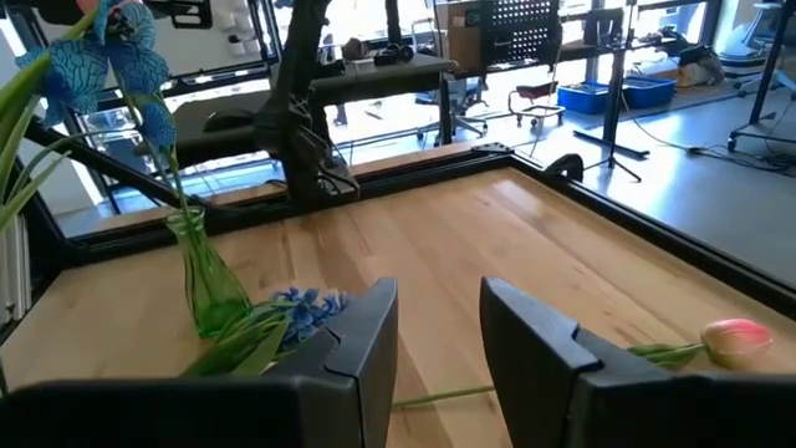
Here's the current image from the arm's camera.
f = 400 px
Gripper-view vertical move to the green stem at column 474, row 391: down
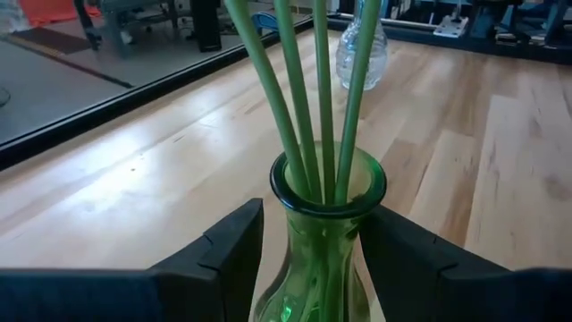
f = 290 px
Gripper-view vertical move to the thin green stem at column 300, row 182: up
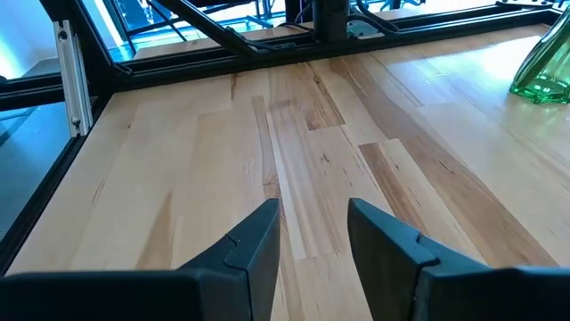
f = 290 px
Gripper-view vertical move to the green vase: up
